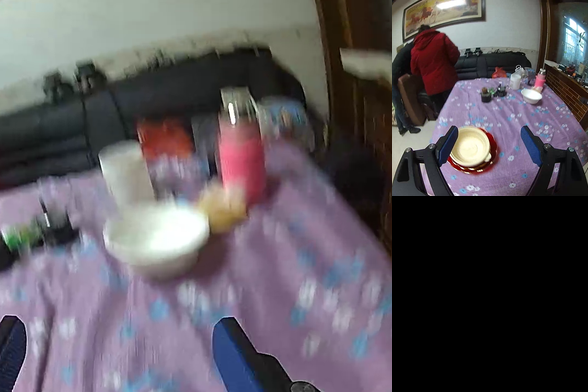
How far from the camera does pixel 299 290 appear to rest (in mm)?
405

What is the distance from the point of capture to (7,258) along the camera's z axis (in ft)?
1.729

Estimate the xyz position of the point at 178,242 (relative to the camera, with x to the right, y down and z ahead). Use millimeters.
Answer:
(-26, 69, 502)

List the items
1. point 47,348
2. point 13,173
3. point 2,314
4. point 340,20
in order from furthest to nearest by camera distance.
point 13,173, point 340,20, point 2,314, point 47,348

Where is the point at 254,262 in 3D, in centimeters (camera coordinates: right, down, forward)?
(8.4, 9.1, 46.6)

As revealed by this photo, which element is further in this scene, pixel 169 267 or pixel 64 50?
pixel 64 50

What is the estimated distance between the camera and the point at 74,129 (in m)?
1.524

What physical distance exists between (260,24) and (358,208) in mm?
1076

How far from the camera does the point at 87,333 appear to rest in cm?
38.9

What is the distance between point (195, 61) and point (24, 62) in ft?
3.019

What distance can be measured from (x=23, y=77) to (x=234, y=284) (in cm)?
172.6

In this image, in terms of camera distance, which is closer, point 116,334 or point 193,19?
point 116,334

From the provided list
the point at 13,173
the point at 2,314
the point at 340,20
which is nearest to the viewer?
the point at 2,314

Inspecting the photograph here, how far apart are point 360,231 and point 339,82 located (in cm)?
127.3

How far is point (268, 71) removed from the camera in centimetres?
153.1

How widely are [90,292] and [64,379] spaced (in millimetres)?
146

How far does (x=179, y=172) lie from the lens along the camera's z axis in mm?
738

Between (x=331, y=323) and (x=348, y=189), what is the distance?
2.989ft

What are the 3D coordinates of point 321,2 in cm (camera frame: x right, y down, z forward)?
(64.5, -91.5, 134.0)

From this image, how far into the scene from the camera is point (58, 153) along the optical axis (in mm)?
1557

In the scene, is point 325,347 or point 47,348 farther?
point 47,348

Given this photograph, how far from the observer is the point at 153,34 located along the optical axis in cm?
161.5

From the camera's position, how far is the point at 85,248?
54.9 cm
